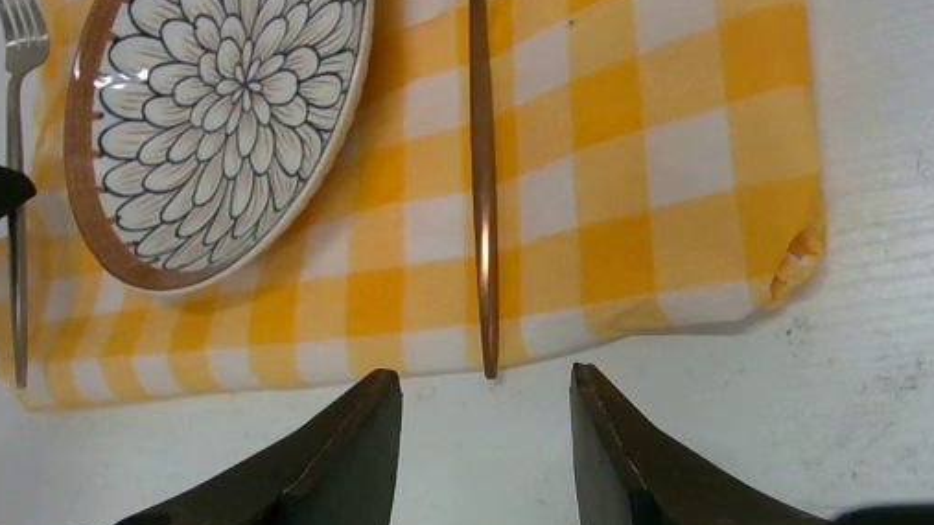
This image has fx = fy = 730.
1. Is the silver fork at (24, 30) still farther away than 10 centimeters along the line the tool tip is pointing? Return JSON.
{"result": true}
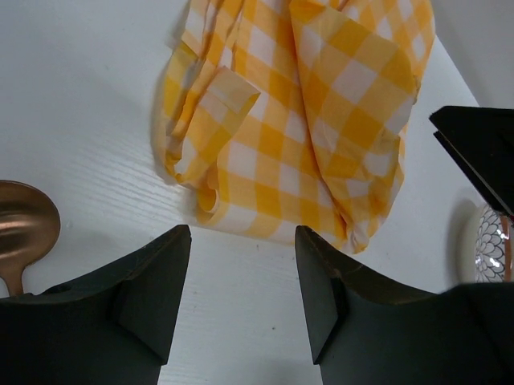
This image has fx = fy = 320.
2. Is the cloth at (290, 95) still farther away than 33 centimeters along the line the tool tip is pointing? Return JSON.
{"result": false}
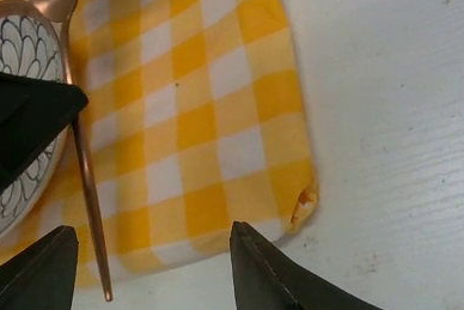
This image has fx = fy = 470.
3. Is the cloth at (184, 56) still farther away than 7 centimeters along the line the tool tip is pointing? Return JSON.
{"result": true}
